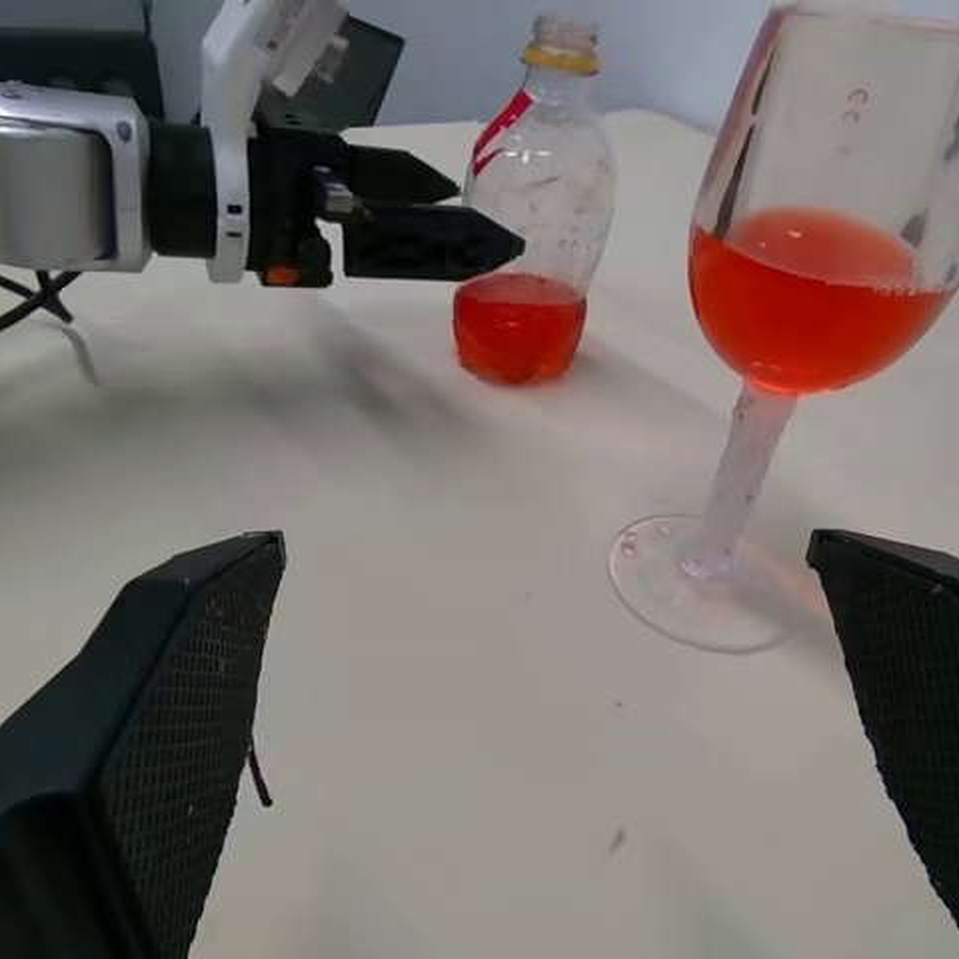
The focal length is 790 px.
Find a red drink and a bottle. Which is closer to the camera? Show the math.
Red drink: at (812, 300), depth ≈ 18.9 cm
Bottle: at (542, 168), depth ≈ 32.3 cm
Depths: 18.9 < 32.3
Closer to the camera: red drink
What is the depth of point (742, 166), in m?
0.191
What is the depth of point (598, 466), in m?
0.335
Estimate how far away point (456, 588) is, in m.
0.271
